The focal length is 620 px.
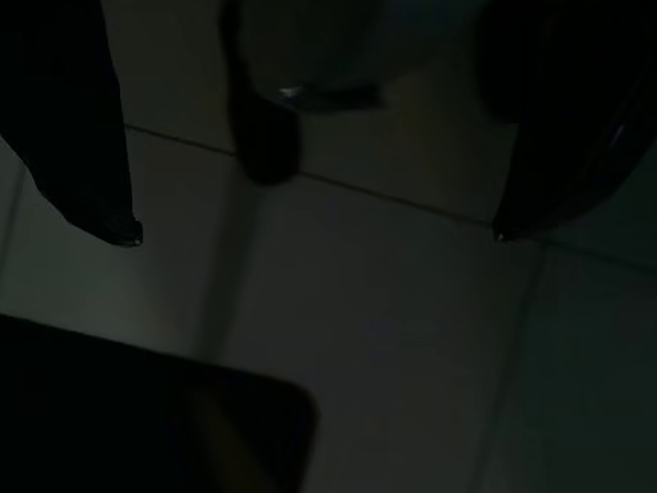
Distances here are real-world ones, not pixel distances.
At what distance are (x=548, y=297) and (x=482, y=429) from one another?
0.160 m

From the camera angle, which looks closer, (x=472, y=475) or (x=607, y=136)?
(x=607, y=136)

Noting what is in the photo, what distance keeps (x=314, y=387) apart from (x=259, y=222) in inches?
7.07

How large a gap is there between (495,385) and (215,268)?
1.070 feet

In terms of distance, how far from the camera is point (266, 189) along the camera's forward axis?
63.8 cm

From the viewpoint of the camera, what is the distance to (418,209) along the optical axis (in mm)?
663

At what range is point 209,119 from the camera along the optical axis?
2.023 ft

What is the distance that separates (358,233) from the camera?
0.648 metres

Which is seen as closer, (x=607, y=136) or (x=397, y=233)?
(x=607, y=136)

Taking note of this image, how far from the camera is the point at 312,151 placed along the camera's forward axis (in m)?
0.628

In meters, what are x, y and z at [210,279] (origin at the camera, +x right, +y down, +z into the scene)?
(-0.121, 0.034, 0.625)

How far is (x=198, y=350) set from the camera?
2.038 feet

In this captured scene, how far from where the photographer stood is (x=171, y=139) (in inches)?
25.16

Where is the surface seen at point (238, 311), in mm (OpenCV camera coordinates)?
(-93, 67, 627)

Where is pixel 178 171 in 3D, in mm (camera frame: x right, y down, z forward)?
(-155, -77, 629)

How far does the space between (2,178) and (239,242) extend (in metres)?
0.258

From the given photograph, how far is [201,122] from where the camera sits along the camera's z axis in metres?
0.616

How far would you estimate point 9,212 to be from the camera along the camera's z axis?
615 millimetres

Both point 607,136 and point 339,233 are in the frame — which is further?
point 339,233

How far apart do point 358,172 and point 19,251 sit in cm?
35.9

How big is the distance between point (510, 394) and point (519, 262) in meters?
0.144
